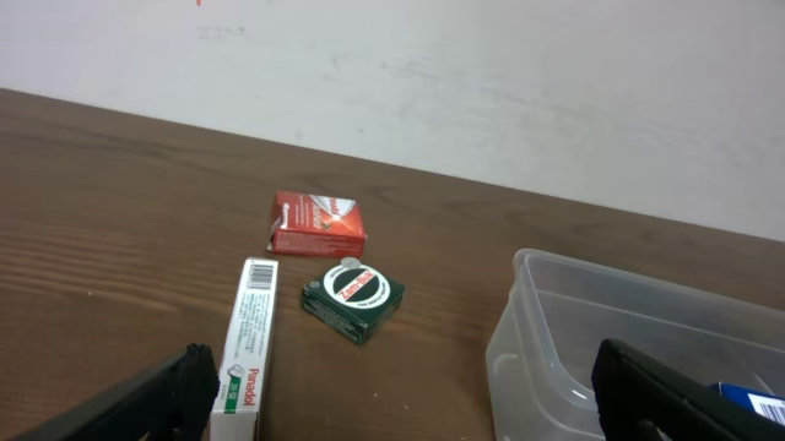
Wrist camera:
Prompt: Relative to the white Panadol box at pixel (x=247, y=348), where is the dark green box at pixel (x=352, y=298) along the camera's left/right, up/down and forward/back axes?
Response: 5.0 cm to the right, 1.1 cm up, 9.3 cm forward

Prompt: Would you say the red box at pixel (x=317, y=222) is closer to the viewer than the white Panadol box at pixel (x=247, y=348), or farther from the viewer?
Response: Farther

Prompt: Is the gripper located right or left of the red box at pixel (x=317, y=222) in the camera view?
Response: Right

